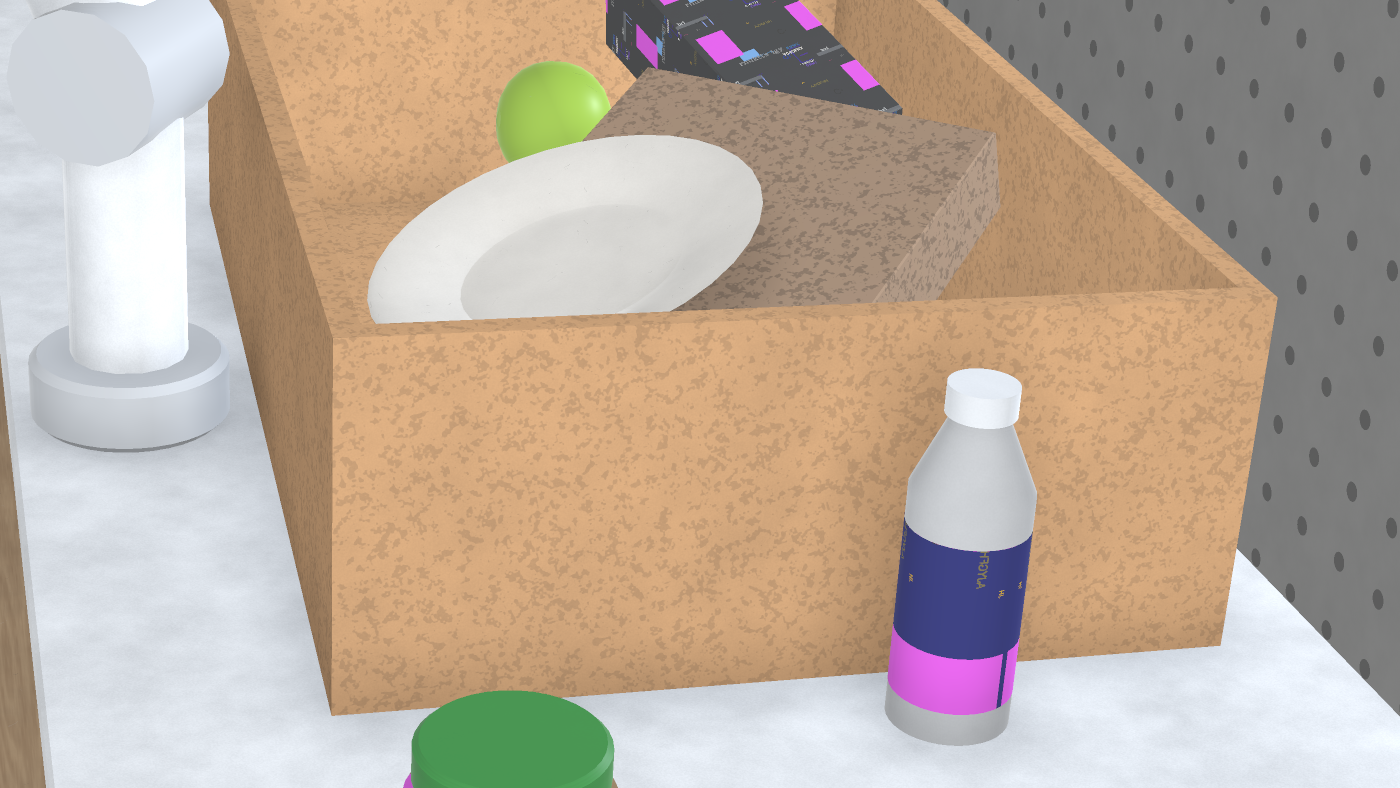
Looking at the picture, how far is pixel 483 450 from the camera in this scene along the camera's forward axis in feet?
3.456

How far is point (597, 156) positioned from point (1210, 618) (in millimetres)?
359

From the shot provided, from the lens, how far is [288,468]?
47.75 inches

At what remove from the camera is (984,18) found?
2366mm

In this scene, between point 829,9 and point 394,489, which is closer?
point 394,489

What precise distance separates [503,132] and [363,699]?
0.502 m

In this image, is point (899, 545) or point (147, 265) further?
point (147, 265)

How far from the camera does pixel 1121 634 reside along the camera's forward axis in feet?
3.841

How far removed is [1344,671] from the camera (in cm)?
117.3

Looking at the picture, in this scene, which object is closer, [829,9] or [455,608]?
[455,608]

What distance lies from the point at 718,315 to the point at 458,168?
0.600 metres

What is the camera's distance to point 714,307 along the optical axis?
3.883 feet

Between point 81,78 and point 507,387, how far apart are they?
31.1 centimetres

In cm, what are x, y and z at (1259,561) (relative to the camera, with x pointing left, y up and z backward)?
(-40.9, -12.3, -192.6)

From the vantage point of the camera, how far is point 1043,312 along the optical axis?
109.1 centimetres

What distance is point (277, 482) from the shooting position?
1.269 meters

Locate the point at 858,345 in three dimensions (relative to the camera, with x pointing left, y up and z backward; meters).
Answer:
(-0.065, 0.020, -1.076)

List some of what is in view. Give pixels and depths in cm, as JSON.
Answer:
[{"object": "bottle", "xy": [963, 569], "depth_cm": 106.1}]
